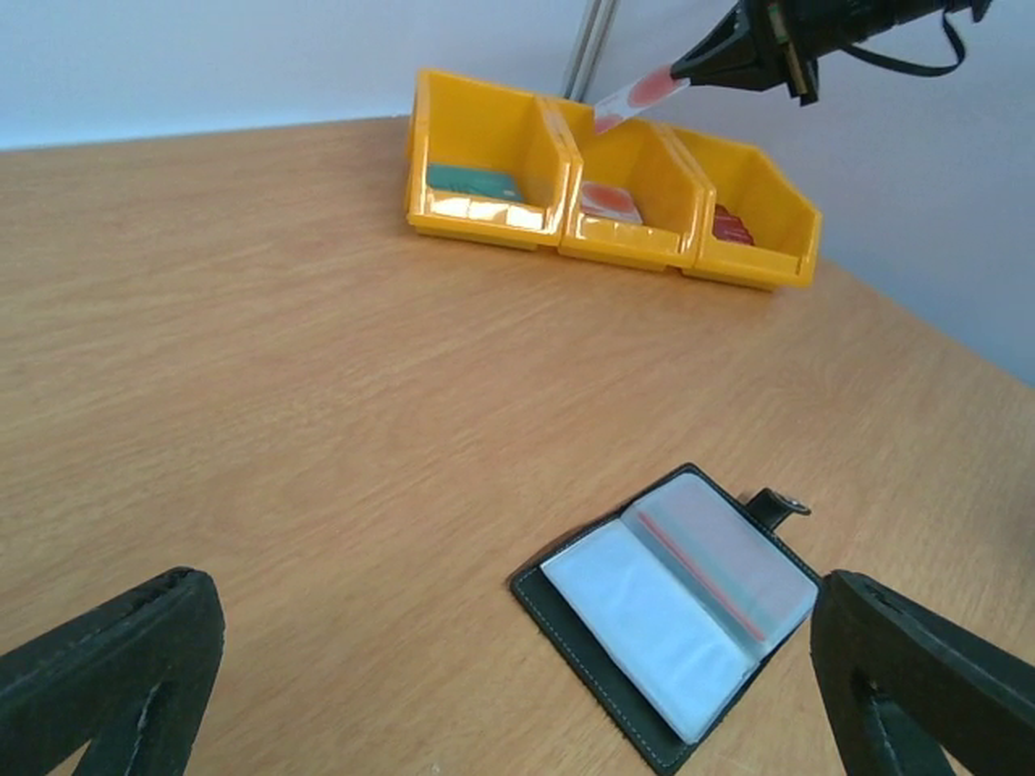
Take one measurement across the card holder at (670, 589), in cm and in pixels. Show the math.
Physical size ≈ 10.2 cm
Edges: (621, 507), (756, 676)
Size in the image = √((756 - 621)² + (676 - 507)²) = 216 px
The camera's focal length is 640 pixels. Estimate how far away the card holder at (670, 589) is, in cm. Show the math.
Depth = focal length · physical size / size in the image = 640 · 10.2 / 216 = 30.2 cm
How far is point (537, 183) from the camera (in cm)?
53.6
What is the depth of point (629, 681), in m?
0.28
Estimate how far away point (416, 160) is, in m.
0.47
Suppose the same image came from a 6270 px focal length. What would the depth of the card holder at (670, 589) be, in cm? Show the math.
Depth = focal length · physical size / size in the image = 6270 · 10.2 / 216 = 296.1 cm
